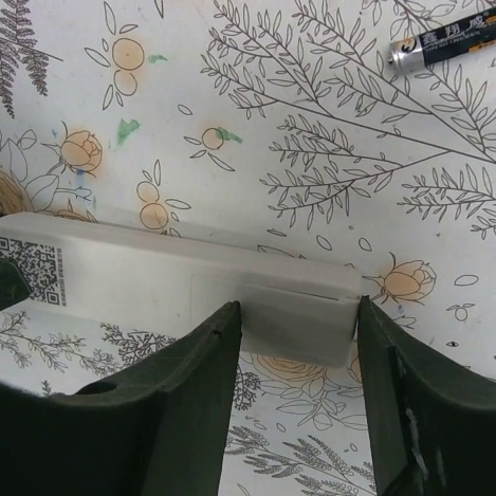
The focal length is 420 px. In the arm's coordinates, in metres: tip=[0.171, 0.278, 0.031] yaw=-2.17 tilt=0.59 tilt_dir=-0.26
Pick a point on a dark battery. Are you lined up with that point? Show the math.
Dark battery: at (466, 34)
Going straight down, the gripper lands at: (299, 311)
Offset right in the picture ~ 0.048 m
Offset up in the picture ~ 0.090 m
Picture right, in the arm's axes = (cos(yaw), sin(yaw)) = (cos(-2.17), sin(-2.17)) = (-0.564, -0.826)
Picture up, in the arm's axes = (-sin(yaw), cos(yaw)) = (0.826, -0.564)
Move = offset right * picture right + offset up * picture up = 0.048 * (-0.564, -0.826) + 0.090 * (0.826, -0.564) = (0.047, -0.090) m
New position = tip + move = (0.171, 0.278) + (0.047, -0.090) = (0.218, 0.188) m
Length of the move = sqrt(0.047**2 + (-0.090)**2) = 0.102 m
Lined up (within 0.02 m)? 0.102 >= 0.02, so no
